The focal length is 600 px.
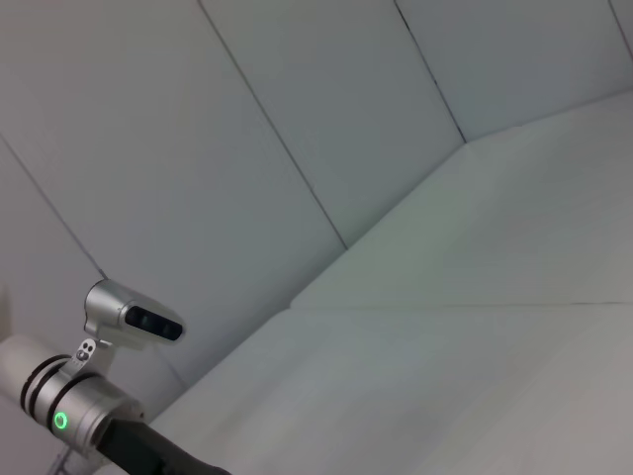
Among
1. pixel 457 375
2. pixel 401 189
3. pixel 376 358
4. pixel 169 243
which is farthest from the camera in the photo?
pixel 401 189

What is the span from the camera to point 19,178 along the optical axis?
88.7cm

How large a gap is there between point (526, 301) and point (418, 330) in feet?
0.432

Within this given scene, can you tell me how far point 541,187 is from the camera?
877 mm

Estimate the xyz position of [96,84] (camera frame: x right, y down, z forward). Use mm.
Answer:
(-350, -242, 939)

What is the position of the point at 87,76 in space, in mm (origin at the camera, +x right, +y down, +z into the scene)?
(-361, -252, 932)

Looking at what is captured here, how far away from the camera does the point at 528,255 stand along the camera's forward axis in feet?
2.351

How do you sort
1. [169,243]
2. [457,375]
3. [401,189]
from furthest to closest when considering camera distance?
[401,189] > [169,243] > [457,375]

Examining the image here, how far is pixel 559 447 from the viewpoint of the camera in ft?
1.428

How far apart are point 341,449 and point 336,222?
63.1 centimetres

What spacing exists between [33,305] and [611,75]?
1013 millimetres

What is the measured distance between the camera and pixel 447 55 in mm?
1231

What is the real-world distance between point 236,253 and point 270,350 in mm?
222

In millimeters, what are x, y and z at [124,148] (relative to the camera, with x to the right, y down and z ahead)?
(-316, -146, 962)

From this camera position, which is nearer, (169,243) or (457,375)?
(457,375)

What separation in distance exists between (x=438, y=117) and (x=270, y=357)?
682 mm

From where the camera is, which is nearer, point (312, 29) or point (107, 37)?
point (107, 37)

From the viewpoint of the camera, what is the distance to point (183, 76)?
100.9cm

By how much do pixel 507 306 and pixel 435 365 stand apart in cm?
10.4

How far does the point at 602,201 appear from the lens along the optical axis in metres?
0.734

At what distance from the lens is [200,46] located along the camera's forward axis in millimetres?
1023

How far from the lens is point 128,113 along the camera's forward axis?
3.163 ft
